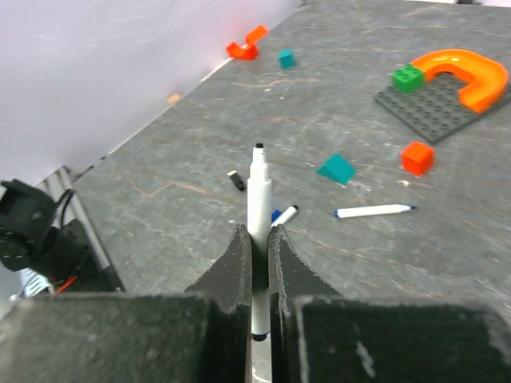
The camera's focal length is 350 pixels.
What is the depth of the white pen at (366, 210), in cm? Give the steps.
Physical size ≈ 8.8 cm
Edge pixels: (334, 214), (415, 206)
Size in pixels = √((415 - 334)² + (214 - 206)²) = 81 px
Depth = focal length · physical size / size in pixels = 350 · 8.8 / 81 = 38.0 cm
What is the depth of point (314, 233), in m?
0.398
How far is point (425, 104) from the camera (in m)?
0.451
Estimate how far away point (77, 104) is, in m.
0.694
